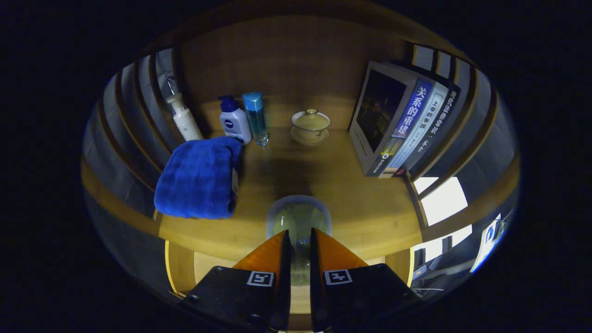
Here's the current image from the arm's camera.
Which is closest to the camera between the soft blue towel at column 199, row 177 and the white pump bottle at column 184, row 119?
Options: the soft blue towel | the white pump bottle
the soft blue towel

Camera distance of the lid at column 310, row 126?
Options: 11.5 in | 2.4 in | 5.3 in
11.5 in

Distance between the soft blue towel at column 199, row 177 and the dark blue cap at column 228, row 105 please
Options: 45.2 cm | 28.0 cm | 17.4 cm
17.4 cm

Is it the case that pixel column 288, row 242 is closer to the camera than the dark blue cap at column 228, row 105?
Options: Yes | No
Yes

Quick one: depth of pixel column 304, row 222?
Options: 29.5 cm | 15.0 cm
15.0 cm

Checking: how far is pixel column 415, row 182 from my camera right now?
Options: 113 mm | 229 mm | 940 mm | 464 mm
229 mm

